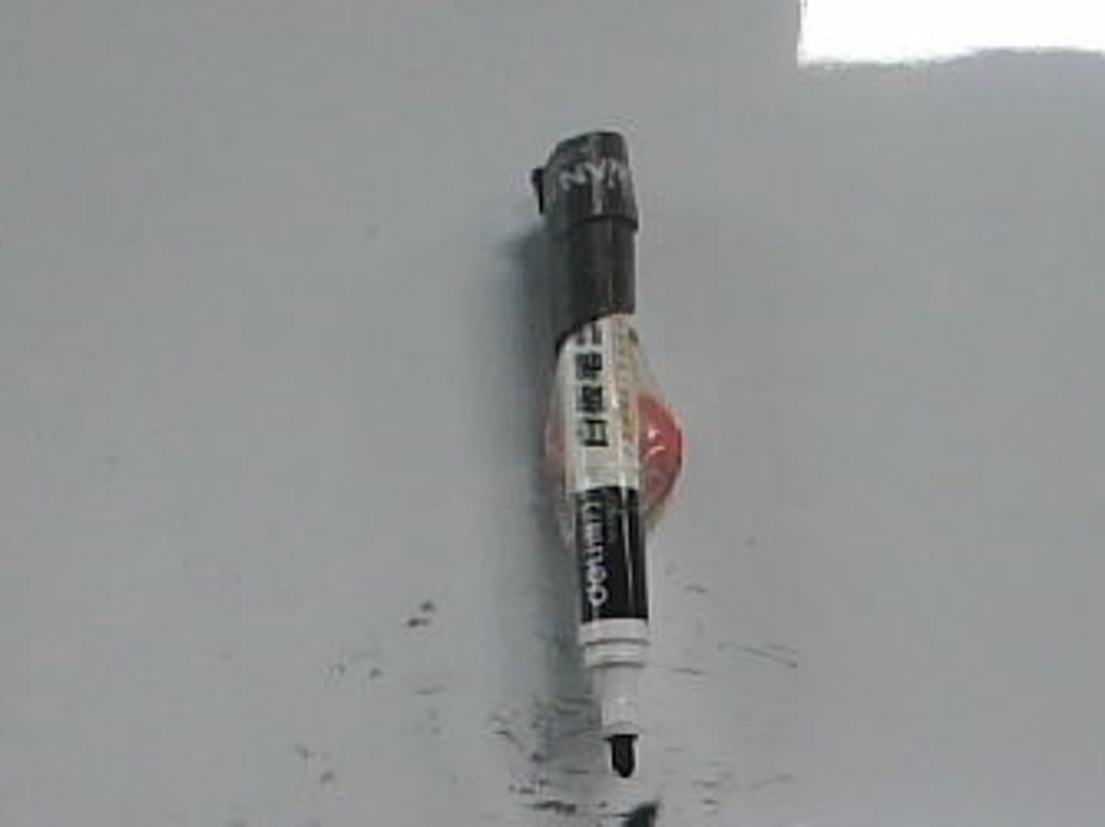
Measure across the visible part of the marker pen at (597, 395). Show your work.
Physical span: about 13.5 cm
Edges: (581, 137), (622, 774)
Span in pixels = sqrt((622 - 581)^2 + (774 - 137)^2) = 638 px
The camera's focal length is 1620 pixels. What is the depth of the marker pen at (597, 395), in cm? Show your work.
Distance = focal length * physical span / span in pixels = 1620 * 13.5 / 638 = 34.3 cm
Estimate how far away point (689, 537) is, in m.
0.353
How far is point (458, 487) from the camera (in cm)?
35.6
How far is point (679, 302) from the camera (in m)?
0.365
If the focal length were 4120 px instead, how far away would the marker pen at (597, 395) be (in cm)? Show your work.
Distance = focal length * physical span / span in pixels = 4120 * 13.5 / 638 = 87.2 cm
